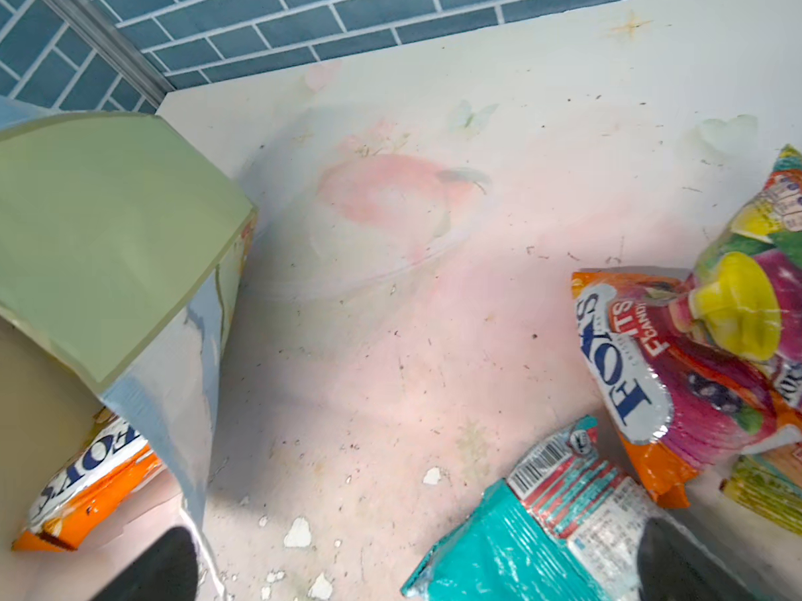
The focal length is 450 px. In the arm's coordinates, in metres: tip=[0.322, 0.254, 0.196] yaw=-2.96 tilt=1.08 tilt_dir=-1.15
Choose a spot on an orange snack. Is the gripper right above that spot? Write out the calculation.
Orange snack: at (91, 480)
Going straight down, the gripper lands at: (529, 568)
Offset right in the picture ≈ -0.218 m
Offset up in the picture ≈ 0.040 m
Picture right, in the arm's axes = (cos(yaw), sin(yaw)) = (cos(-2.96), sin(-2.96)) = (-0.984, -0.181)
Picture up, in the arm's axes = (-sin(yaw), cos(yaw)) = (0.181, -0.984)
Move = offset right × picture right + offset up × picture up = -0.218 × (-0.984, -0.181) + 0.040 × (0.181, -0.984) = (0.222, 0.000) m
Goal = tip + move = (0.322, 0.254) + (0.222, 0.000) = (0.544, 0.254) m
Distance to move = √(0.222² + 0.000²) = 0.222 m
Lined up (within 0.02 m)? 0.222 ≥ 0.02, so no
